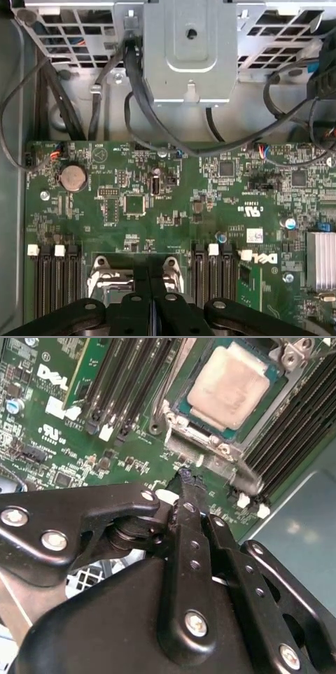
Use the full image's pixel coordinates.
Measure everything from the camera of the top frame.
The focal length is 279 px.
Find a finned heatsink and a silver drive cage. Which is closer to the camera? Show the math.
Finned heatsink: pixel (332, 258), depth ≈ 20.8 cm
Silver drive cage: pixel (191, 48), depth ≈ 14.3 cm
Depths: 14.3 < 20.8
Closer to the camera: silver drive cage
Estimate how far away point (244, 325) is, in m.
0.10
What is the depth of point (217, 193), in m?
0.22
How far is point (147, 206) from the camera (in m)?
0.22
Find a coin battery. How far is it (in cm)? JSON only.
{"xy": [73, 177], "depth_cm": 21.8}
